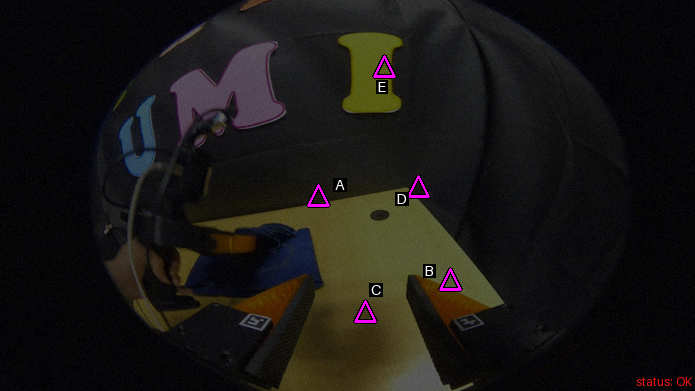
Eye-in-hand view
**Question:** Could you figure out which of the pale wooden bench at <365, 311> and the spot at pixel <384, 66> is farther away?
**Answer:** the spot at pixel <384, 66>

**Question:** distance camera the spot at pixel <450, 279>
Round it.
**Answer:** 27 cm

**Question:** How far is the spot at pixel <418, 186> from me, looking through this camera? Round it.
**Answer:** 61 cm

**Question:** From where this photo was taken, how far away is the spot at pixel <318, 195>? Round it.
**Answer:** 60 cm

